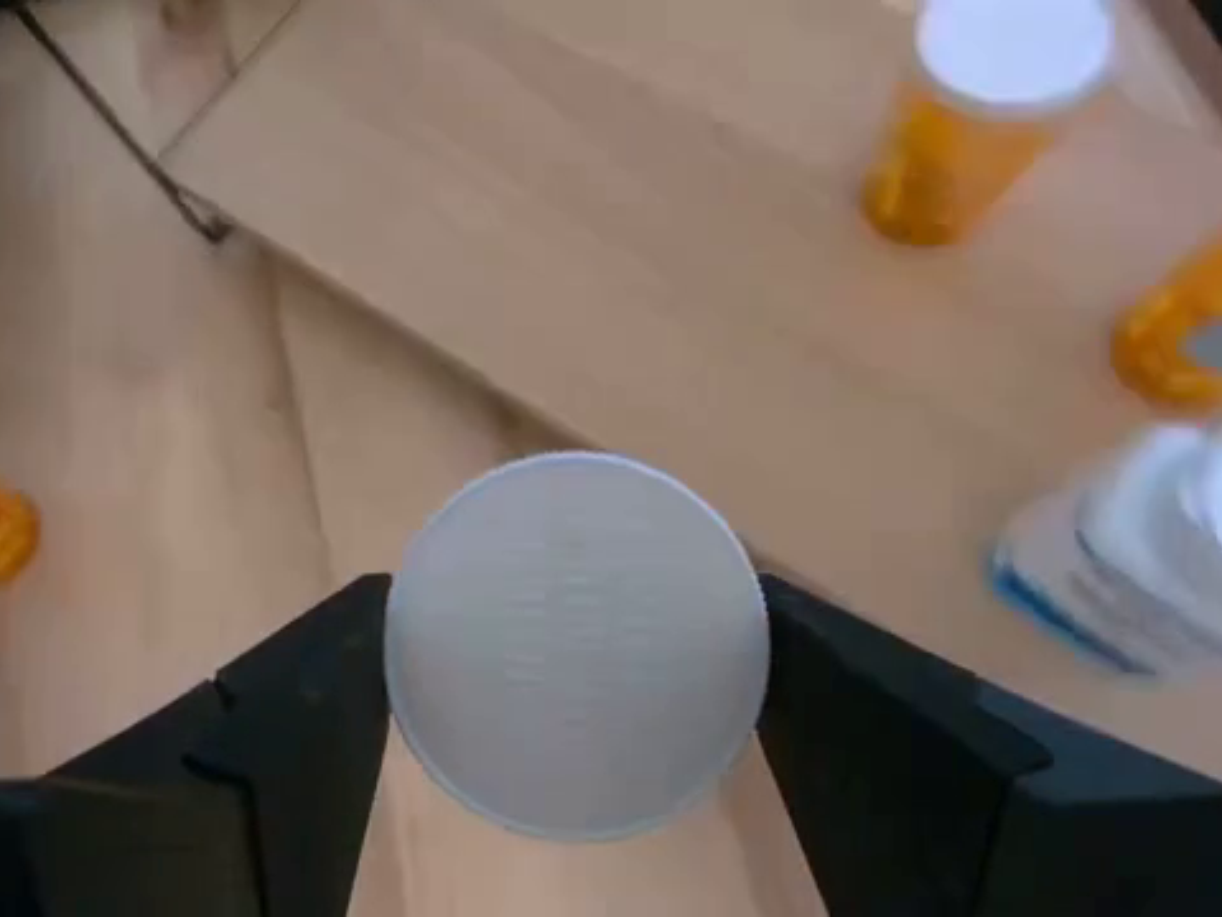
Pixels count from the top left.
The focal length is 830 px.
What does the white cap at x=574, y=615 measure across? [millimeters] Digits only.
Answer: 44
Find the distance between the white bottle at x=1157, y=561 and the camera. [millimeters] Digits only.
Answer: 168
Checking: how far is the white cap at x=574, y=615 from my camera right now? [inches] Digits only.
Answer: 3.7
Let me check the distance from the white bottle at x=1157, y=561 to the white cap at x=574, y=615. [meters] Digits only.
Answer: 0.146
